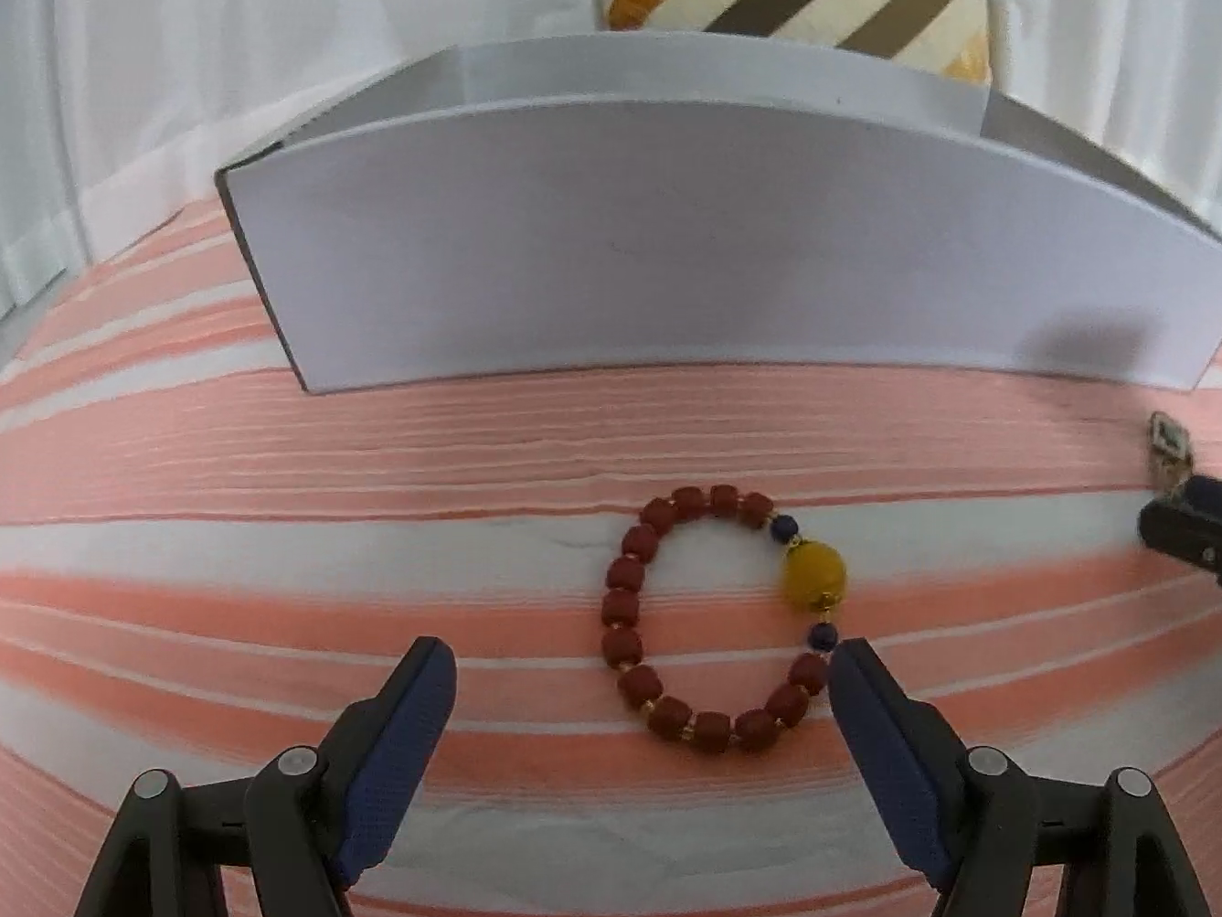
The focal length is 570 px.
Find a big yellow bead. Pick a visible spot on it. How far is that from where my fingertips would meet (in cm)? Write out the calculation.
Where the fingertips would meet: pixel (637, 642), depth ≈ 13.1 cm
Big yellow bead: pixel (813, 577), depth ≈ 13.3 cm
Ahead = object depth - fingertip depth = 13.3 - 13.1 = 0.2 cm
Right of the fingertips ≈ 4.3 cm
Down from the fingertips ≈ -1.5 cm
Distance = sqrt(ahead^2 + right^2 + down^2) = sqrt(0.2^2 + 4.3^2 + (-1.5)^2) = 4.6 cm
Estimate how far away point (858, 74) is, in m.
0.34
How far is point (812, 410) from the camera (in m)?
0.18
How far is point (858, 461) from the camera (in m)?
0.17
